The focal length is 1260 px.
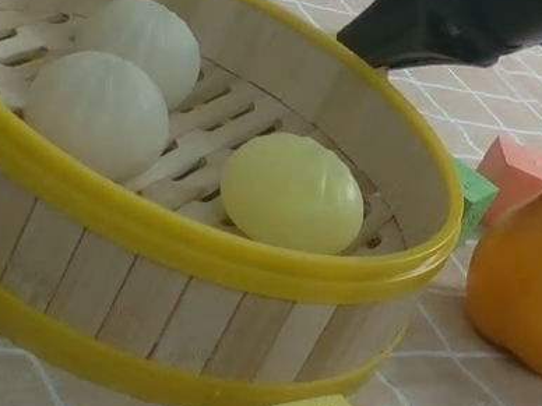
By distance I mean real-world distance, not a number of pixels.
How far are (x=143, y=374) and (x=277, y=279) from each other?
0.055 metres

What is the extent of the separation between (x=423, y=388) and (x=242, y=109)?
5.82 inches

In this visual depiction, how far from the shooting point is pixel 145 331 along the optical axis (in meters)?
0.398

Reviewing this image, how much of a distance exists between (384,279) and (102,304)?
94 millimetres

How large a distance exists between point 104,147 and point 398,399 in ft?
0.486

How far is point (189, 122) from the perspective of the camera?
1.722 ft

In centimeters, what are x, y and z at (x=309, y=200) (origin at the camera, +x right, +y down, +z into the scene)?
(1.4, -0.1, 45.1)

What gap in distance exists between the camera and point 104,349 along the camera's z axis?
40.0 centimetres

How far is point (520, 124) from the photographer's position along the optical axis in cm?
80.0

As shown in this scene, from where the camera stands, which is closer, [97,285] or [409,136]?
[97,285]

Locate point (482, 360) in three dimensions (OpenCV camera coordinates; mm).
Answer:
(88, 66, 530)

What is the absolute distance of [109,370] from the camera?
404mm

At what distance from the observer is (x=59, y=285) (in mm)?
393

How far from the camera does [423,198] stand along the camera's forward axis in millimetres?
510

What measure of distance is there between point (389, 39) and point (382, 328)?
0.181m

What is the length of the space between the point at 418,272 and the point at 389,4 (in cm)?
17.4

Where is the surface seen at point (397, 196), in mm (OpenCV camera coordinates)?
(53, -3, 528)

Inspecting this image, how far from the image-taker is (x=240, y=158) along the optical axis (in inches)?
18.32

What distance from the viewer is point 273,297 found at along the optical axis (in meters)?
0.397
